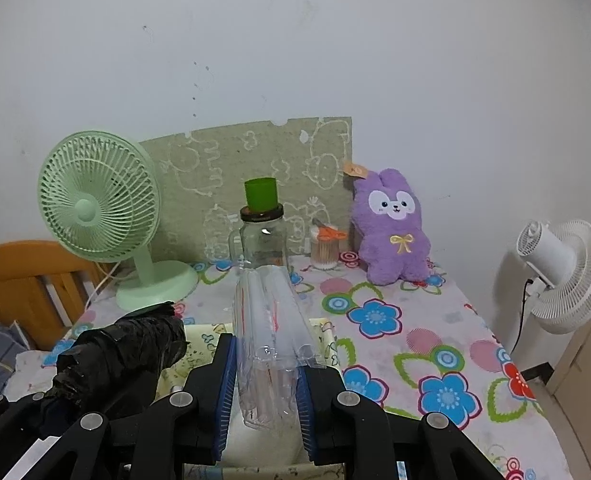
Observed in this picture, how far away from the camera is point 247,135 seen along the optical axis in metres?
0.537

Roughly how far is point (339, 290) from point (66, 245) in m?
0.468

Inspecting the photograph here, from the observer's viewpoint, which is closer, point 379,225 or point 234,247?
point 379,225

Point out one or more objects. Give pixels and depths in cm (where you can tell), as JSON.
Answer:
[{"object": "white fan", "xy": [560, 270]}, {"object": "purple plush bunny", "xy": [391, 228], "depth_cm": 48.8}, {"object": "floral tablecloth", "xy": [431, 347], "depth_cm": 34.2}, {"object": "basket", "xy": [326, 347]}]

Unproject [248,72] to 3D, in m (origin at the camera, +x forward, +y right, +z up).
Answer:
(0.489, -0.079, 0.320)

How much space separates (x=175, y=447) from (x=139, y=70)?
636 mm

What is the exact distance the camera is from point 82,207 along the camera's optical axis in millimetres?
328

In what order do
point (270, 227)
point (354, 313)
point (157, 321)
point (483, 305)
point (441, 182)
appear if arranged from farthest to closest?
point (483, 305) → point (441, 182) → point (270, 227) → point (354, 313) → point (157, 321)

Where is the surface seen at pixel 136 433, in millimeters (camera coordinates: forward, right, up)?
(56, -41, -50)

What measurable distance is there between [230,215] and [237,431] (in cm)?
44.7

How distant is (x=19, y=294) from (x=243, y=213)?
792mm

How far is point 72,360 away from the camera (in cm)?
8.1

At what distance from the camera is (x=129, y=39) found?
42.9cm

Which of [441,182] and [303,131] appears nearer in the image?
[303,131]

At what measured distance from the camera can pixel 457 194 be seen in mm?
596

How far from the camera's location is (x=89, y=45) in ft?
1.363

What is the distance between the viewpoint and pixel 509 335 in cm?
77.5

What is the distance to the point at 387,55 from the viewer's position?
48.3 cm
